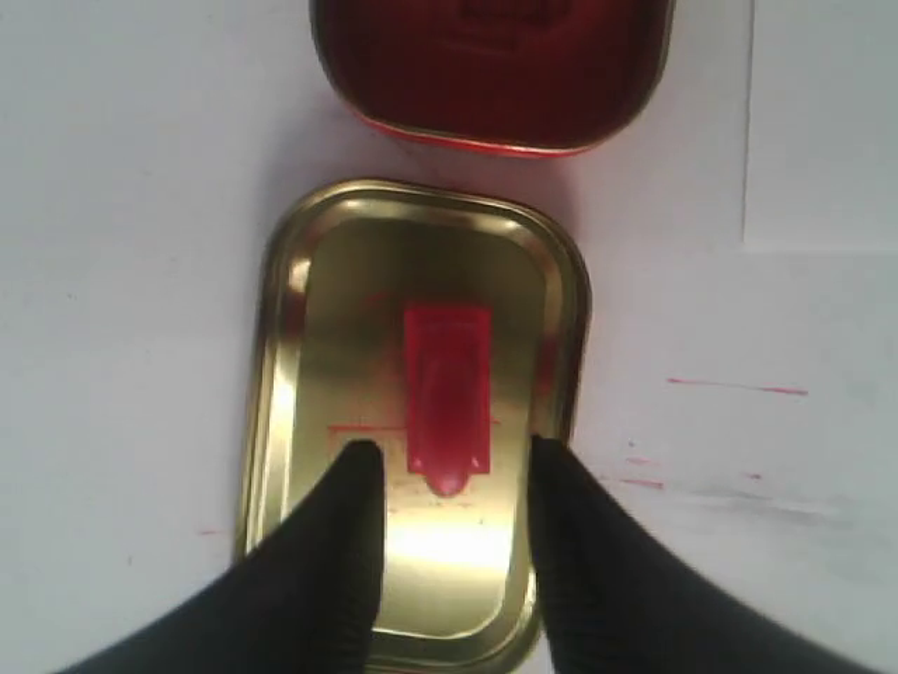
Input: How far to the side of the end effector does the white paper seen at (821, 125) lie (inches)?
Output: Just about 3.9 in to the right.
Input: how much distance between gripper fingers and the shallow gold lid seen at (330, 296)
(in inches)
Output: About 3.2 in from the shallow gold lid seen at (330, 296).
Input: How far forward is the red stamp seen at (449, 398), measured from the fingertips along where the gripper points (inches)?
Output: Roughly 1.3 in ahead of the tips.
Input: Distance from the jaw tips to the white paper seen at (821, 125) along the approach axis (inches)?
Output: 3.5 in in the pointing direction.
